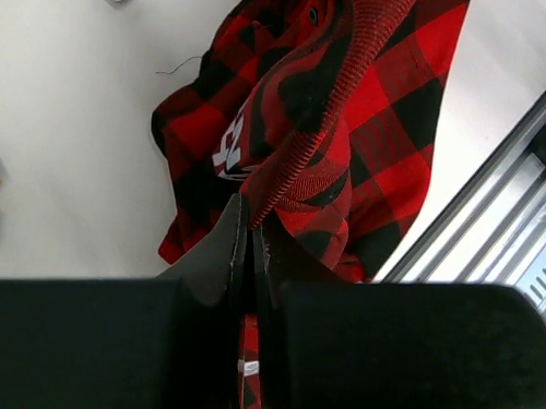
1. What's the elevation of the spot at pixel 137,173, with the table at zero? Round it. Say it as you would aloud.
zero centimetres
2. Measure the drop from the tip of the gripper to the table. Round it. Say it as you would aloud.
twenty-two centimetres
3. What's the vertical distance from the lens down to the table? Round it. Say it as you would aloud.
thirty-seven centimetres
